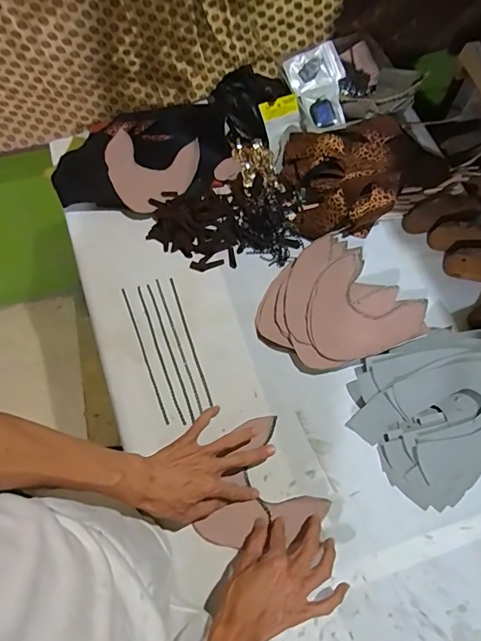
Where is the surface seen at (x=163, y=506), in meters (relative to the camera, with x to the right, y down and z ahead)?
(-0.090, 0.218, 0.505)

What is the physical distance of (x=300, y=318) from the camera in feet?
2.205

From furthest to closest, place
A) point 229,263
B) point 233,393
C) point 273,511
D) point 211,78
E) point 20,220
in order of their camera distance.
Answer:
point 20,220, point 211,78, point 229,263, point 233,393, point 273,511

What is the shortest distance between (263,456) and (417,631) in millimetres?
284

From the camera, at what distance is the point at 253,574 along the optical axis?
485 millimetres

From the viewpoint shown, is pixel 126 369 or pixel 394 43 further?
pixel 394 43

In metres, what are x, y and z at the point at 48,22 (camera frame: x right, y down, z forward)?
(-0.332, -0.516, 0.744)

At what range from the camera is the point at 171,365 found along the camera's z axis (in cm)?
67.2

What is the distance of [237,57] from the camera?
2.906 ft

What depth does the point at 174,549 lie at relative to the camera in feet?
1.843

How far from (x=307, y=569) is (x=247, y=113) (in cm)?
70.7

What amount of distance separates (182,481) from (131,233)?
0.429m

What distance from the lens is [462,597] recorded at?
551mm

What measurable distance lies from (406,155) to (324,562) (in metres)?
0.642

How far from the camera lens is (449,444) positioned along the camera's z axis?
0.566 m

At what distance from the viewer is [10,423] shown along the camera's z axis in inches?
15.03

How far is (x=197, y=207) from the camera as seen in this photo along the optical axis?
29.38 inches

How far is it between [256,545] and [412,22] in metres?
1.043

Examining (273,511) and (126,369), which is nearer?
(273,511)

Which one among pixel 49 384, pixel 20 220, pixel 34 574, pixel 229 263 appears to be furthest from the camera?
pixel 49 384

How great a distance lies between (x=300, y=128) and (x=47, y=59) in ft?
1.602

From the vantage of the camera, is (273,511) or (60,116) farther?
(60,116)

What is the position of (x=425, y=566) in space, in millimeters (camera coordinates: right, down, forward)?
(243, 323, 565)
